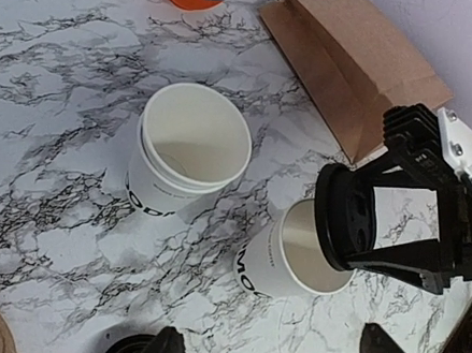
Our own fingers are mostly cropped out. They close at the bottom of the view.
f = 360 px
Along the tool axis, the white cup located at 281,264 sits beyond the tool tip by 0.158 metres.
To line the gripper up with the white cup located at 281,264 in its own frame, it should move 0.009 metres to the right and 0.112 metres down.
